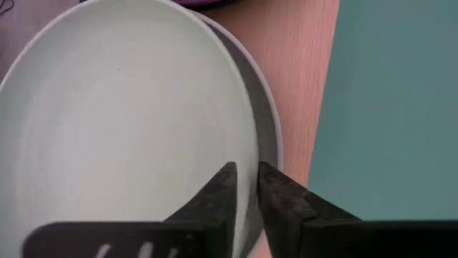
Work out how much the end effector should move sideways and vertically to point at the mint green plate at pixel x=122, y=122. Report lengths in centimetres.
Answer: left 9.0, up 0.3
Advance the TCP 4.6cm along its approach direction: would it remain short of the mint green plate at pixel x=122, y=122? True or false?
Answer: True
